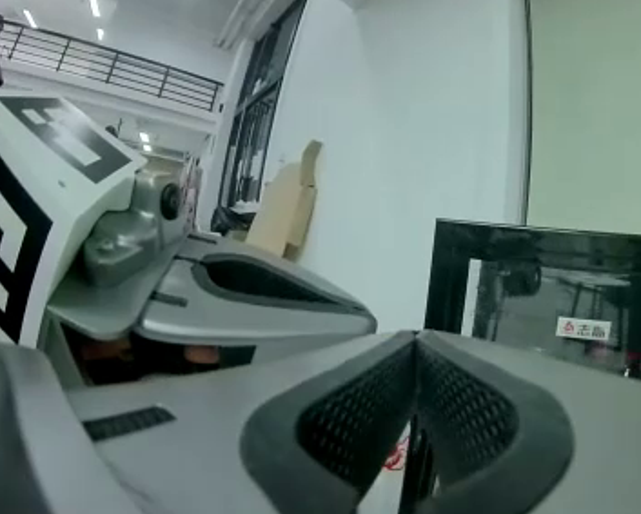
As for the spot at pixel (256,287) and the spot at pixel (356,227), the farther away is the spot at pixel (356,227).
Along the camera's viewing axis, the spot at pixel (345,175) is one hundred sixty-two centimetres out.
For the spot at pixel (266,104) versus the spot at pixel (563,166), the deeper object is the spot at pixel (266,104).
